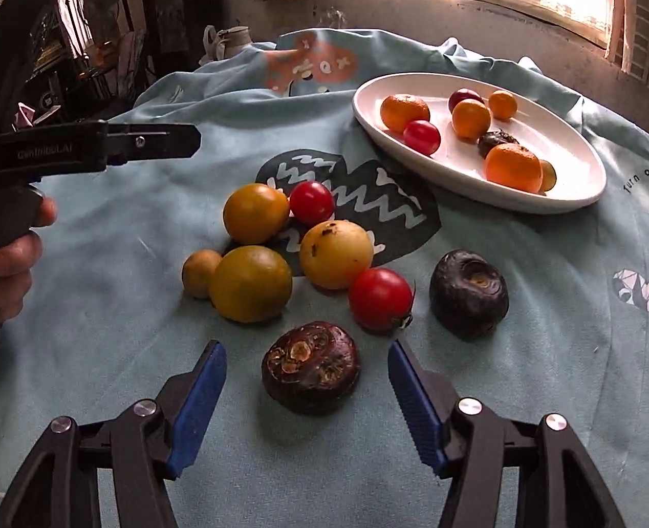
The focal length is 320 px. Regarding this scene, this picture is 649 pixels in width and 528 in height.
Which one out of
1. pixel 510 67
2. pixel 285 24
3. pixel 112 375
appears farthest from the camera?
pixel 285 24

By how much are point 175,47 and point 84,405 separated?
1808mm

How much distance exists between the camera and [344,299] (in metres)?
0.168

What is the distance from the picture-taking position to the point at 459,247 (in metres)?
0.181

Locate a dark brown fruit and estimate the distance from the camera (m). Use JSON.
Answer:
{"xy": [311, 374], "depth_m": 0.118}

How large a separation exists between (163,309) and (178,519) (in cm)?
11.8

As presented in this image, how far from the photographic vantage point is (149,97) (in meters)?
0.414

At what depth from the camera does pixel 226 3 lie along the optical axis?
1.122m

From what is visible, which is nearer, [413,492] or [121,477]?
[121,477]

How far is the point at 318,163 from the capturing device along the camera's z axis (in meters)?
0.239

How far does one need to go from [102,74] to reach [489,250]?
9.702ft

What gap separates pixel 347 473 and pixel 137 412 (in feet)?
0.296

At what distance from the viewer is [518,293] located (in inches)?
6.06

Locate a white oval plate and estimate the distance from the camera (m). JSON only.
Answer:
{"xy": [569, 187], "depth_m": 0.212}

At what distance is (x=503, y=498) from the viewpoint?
0.090m

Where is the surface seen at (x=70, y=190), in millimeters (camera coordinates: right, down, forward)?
(-290, -85, 266)

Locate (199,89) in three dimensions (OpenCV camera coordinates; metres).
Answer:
(-0.157, -0.225, 0.336)

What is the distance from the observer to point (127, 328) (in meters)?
0.159
